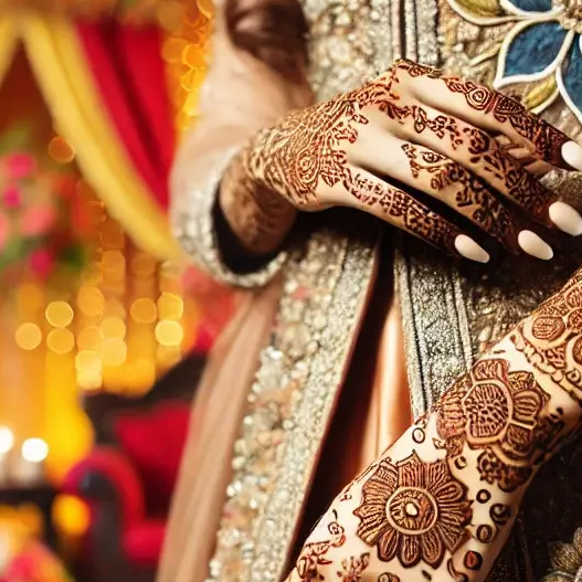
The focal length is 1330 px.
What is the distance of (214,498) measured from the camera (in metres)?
0.89

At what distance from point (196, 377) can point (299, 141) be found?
4.89m

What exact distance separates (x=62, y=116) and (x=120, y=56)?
412 millimetres

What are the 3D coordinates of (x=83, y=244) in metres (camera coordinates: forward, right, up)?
(5.40, -0.83, 0.19)

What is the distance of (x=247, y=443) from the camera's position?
2.87 ft

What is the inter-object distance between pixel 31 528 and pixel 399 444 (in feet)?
14.0

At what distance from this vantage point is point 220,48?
1.04 meters

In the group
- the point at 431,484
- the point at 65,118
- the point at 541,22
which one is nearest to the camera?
the point at 431,484

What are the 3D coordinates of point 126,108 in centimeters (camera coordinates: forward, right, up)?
(611, -75, 83)

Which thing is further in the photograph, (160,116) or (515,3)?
(160,116)

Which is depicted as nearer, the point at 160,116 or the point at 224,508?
the point at 224,508

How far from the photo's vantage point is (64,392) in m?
6.56

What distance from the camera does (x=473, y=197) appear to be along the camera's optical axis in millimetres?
674

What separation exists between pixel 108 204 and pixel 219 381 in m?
5.27

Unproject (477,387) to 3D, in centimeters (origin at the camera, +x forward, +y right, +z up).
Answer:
(64, 9, -5)

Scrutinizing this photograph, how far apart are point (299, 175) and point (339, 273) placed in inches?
3.5

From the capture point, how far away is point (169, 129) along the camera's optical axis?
20.2ft

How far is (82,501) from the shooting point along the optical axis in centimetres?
482

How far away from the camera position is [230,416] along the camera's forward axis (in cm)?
90

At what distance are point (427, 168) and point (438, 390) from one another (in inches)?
5.5

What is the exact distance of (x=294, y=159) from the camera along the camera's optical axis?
0.77m

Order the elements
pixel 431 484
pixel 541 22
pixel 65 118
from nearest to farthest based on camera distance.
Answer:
1. pixel 431 484
2. pixel 541 22
3. pixel 65 118
